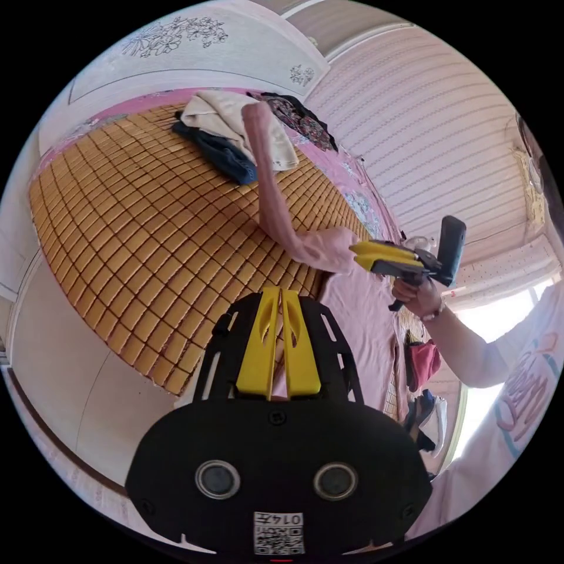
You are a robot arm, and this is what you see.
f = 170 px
Distance from camera to pixel (205,165): does it exceed 71 cm? (Y/N)
N
Judging from the image, how far is pixel (198,182) from pixel (151,195), in centimetres? A rough figure will do.
Approximately 11 cm
how far is pixel (235,369) from pixel (164,301) in real life
(in centimetres) A rough figure will do.
Approximately 23 cm
the depth at pixel (164,301), in centimetres? A rough figure will do.
Approximately 22 cm
